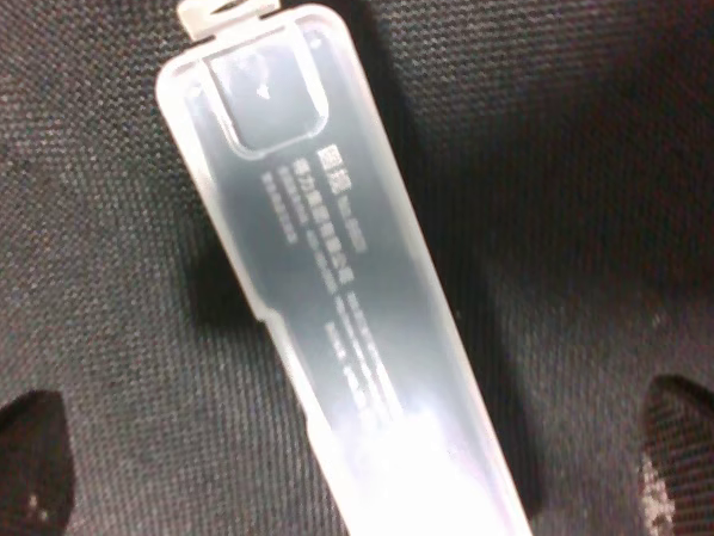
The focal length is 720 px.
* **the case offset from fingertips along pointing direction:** 1.3 centimeters
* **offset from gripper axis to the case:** 0.5 centimeters left and 2.1 centimeters up
